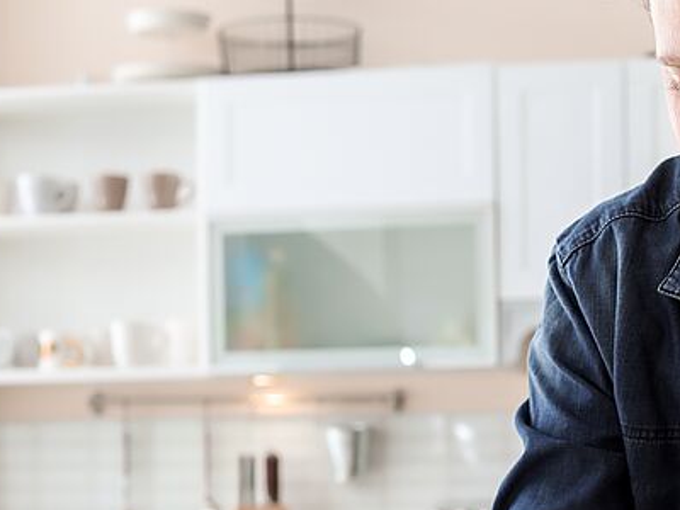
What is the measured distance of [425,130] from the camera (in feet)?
14.0

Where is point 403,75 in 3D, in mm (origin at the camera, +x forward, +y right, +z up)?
(4286, 144, 403)

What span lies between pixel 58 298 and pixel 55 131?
1.39ft

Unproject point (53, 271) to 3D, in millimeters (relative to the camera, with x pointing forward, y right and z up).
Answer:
(4847, -722, -42)

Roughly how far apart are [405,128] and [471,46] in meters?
0.46

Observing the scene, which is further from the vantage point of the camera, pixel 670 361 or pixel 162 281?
pixel 162 281

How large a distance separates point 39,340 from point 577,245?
294 centimetres

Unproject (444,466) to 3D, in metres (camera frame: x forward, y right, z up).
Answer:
(4.53, 0.25, -0.51)

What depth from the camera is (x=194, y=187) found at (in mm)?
4733

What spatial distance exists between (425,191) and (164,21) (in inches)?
31.3

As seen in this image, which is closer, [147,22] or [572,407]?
[572,407]

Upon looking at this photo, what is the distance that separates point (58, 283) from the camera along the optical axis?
15.9 ft

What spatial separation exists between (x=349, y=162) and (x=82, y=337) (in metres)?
0.85

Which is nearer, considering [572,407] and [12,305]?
[572,407]

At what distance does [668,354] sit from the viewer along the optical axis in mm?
1743

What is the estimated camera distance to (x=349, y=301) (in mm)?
4319

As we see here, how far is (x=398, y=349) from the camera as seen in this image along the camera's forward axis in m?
4.28

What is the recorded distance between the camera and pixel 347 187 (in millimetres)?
4289

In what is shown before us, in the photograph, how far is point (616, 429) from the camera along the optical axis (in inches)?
67.8

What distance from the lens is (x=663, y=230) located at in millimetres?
1805

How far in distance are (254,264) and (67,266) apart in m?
0.69
